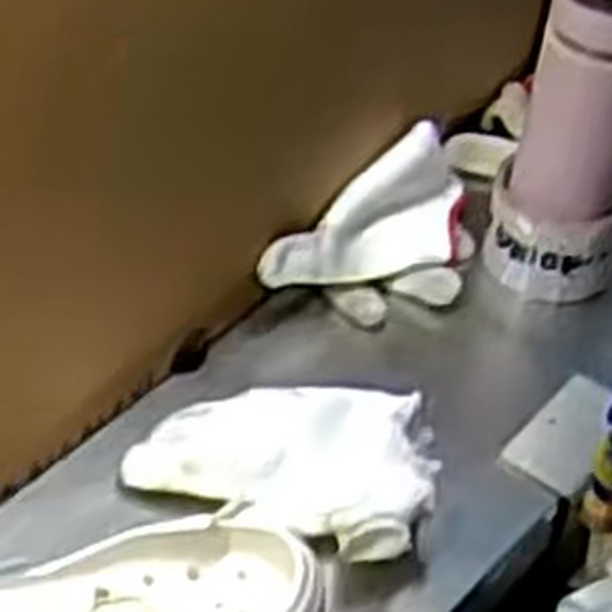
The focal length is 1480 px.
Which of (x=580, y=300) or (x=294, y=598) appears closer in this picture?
(x=294, y=598)

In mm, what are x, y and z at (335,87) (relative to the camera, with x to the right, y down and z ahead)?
(18, -139, 955)

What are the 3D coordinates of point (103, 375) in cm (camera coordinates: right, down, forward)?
(-11.3, 3.9, 82.0)

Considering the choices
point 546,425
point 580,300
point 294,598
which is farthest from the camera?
point 580,300

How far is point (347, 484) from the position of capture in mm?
767

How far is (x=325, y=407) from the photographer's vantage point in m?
0.806

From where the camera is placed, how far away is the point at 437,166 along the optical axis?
3.062ft

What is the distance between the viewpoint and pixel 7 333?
2.617 ft

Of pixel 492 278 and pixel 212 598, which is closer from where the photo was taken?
pixel 212 598

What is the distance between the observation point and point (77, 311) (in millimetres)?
830

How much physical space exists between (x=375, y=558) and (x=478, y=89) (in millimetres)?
423

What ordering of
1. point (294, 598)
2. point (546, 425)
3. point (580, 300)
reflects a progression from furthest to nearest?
point (580, 300) → point (546, 425) → point (294, 598)

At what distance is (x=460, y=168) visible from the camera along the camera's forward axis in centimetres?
102.8

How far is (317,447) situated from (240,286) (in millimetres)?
136

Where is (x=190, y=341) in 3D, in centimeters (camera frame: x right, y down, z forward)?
(-6.8, 2.1, 86.6)

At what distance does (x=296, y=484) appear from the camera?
77.1 centimetres

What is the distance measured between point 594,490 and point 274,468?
0.174 metres

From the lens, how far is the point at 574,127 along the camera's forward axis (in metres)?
0.868

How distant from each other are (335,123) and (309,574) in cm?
34.9

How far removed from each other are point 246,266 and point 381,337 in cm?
9.8

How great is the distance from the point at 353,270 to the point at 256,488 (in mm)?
185

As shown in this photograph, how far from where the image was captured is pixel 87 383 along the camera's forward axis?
2.667 feet

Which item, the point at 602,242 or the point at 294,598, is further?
the point at 602,242
